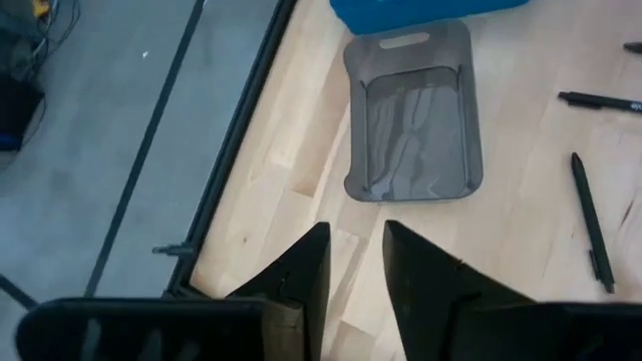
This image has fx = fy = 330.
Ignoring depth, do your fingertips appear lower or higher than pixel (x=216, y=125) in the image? lower
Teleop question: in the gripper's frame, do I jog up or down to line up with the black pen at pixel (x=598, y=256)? down
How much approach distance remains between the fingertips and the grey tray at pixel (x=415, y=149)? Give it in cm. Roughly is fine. around 31 cm
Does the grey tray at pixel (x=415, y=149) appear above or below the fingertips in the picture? above
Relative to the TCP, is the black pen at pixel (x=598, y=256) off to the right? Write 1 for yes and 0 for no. 1
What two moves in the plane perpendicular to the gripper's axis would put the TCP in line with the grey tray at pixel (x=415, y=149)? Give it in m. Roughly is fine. right: 0.11 m, down: 0.05 m
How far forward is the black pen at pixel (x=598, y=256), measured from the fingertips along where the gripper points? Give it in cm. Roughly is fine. around 19 cm
